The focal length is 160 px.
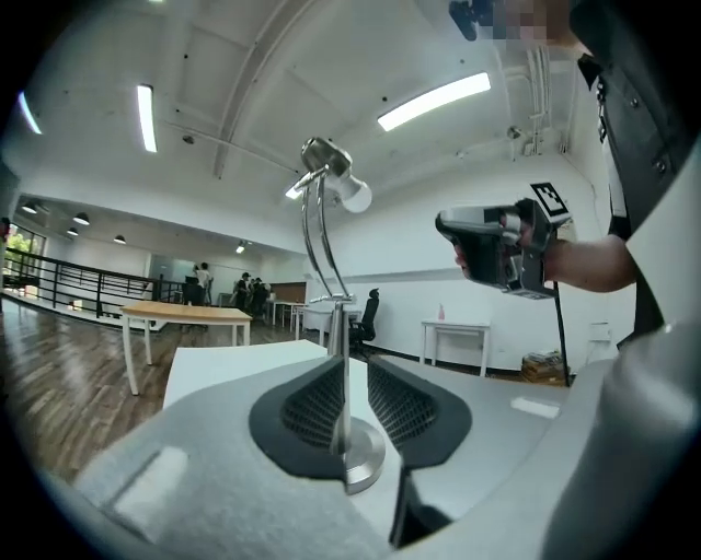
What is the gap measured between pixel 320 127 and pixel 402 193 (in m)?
1.79

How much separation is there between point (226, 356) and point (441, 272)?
257.4cm

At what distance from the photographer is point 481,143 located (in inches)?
61.80

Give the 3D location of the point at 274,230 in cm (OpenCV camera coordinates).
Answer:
(-192.1, -111.3, 376.4)

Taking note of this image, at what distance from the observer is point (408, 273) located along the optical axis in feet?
8.81

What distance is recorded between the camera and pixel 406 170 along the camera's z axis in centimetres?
243.8

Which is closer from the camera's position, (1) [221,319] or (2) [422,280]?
(1) [221,319]

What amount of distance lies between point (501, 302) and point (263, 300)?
17.060 ft

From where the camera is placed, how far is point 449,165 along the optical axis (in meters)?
2.08

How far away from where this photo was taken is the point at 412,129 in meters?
1.79

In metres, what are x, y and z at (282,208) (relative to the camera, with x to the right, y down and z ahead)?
(-1.808, -1.725, 3.880)

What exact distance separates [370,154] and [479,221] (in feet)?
9.55

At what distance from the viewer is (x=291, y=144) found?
2.25 meters

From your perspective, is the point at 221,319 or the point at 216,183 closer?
the point at 221,319

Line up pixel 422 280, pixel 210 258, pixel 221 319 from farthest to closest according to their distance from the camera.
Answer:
pixel 210 258 → pixel 422 280 → pixel 221 319

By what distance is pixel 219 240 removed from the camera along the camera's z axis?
432.1cm

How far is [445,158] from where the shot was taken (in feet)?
6.49

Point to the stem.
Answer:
[328,253]
